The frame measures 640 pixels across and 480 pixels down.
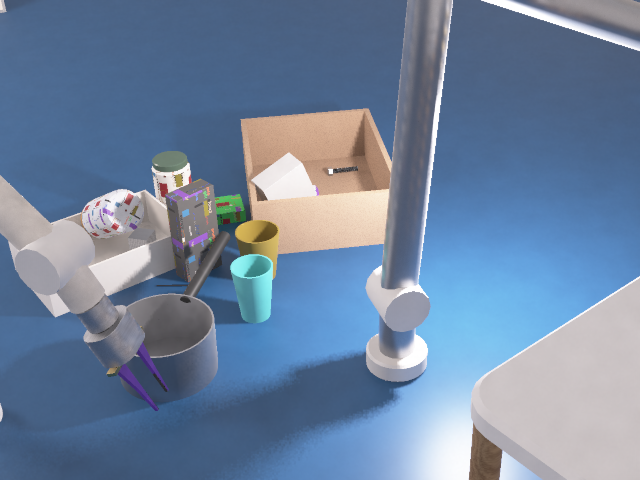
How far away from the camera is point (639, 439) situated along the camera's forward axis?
2.319ft

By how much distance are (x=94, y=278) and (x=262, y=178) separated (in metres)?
0.738

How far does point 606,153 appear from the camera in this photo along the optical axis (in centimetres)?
210.8

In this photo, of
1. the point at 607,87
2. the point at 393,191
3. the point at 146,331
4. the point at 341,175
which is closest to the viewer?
the point at 393,191

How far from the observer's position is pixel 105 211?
1679mm

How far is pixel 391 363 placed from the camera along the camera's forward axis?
1.441 meters

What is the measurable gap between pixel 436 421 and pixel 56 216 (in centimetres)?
100.5

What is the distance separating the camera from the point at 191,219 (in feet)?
5.440

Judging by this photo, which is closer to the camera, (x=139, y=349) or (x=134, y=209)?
(x=139, y=349)

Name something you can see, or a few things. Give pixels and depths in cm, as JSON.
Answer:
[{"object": "cup", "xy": [253, 287], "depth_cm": 154.7}]

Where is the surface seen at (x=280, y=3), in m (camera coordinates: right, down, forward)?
(-0.140, -0.841, 3.157)

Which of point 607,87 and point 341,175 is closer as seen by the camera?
point 341,175

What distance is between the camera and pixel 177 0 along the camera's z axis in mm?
3228

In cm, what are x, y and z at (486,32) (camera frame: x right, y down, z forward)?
(53.2, -66.3, 283.5)

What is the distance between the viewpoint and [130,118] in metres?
2.369

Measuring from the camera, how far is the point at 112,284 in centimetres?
168.2

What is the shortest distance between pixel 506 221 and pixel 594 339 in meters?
1.069

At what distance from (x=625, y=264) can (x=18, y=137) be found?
4.981 feet
